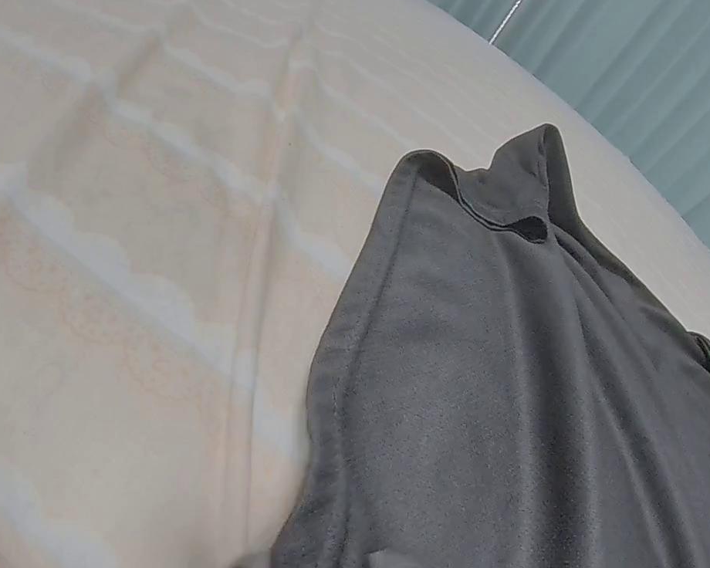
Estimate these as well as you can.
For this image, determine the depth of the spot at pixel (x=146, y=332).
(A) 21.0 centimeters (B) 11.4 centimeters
(B) 11.4 centimeters
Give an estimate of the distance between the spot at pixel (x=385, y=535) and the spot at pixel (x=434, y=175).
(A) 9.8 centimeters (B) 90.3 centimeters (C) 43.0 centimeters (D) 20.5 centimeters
(D) 20.5 centimeters
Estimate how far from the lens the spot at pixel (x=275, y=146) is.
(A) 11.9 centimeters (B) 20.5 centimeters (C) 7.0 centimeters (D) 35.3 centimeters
(B) 20.5 centimeters
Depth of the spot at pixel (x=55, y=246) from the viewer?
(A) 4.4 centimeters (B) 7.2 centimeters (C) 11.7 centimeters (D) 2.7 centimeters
(C) 11.7 centimeters
